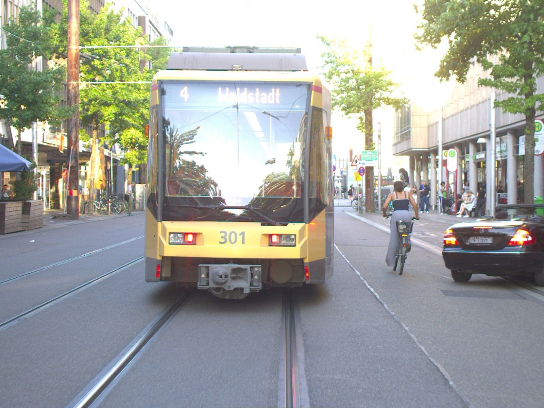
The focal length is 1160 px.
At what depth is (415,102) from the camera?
71.1m

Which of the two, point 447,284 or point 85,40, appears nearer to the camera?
point 447,284

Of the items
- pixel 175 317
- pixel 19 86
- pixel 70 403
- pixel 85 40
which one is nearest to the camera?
pixel 70 403

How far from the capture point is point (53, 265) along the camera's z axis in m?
22.5

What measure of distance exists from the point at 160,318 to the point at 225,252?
1.07 m

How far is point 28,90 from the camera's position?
141ft

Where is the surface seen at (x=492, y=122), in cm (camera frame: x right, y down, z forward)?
(1010, -371, 5333)

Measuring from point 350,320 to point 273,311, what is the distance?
3.63ft

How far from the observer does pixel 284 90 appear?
1445 centimetres

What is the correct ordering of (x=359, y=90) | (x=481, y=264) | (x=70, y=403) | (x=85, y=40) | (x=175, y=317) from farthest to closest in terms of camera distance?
1. (x=359, y=90)
2. (x=85, y=40)
3. (x=481, y=264)
4. (x=175, y=317)
5. (x=70, y=403)

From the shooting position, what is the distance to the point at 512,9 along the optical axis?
25.3 m

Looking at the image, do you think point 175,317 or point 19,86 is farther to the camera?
point 19,86

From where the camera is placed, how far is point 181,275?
14839 millimetres

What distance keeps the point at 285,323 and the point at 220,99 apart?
3031mm

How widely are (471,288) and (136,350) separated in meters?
9.15

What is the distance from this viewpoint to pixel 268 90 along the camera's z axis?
14444mm

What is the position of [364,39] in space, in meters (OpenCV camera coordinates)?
(5.56, -9.80, 69.98)

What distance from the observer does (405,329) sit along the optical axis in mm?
12805

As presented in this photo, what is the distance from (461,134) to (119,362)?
179 ft

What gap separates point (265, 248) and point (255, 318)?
0.84 m

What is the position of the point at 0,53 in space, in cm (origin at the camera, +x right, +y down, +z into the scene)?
(-1203, -664, 5166)

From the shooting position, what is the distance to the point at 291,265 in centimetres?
1458

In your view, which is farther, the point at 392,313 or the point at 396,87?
the point at 396,87
